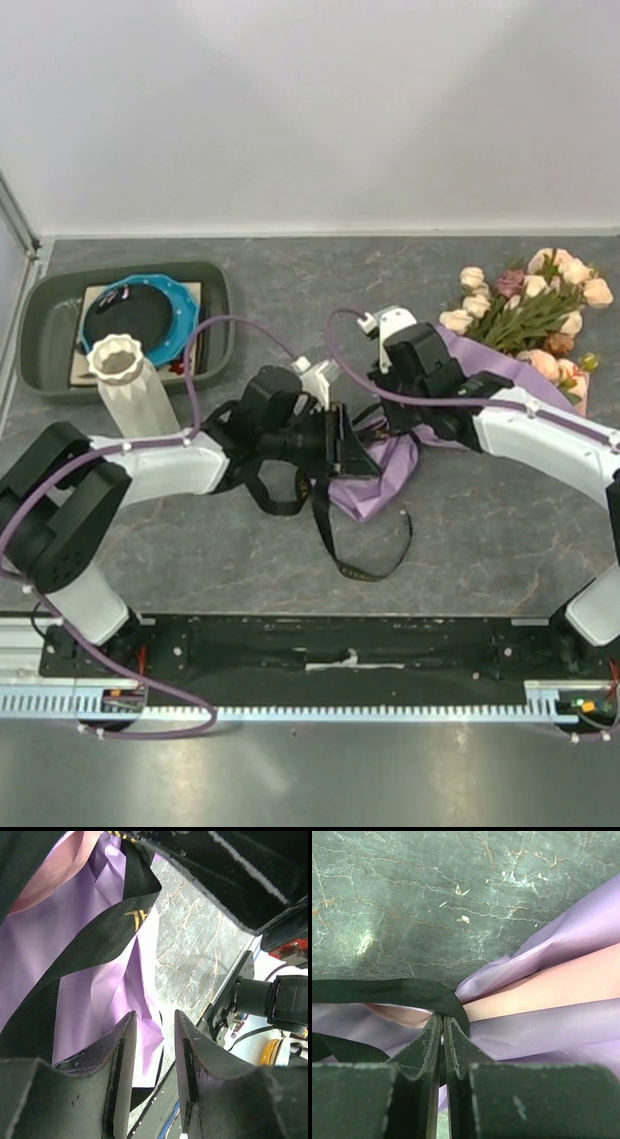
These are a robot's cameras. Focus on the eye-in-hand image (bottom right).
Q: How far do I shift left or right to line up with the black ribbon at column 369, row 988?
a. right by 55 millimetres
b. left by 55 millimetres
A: b
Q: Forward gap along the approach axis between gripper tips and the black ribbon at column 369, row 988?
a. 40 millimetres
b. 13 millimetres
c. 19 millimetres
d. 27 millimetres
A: a
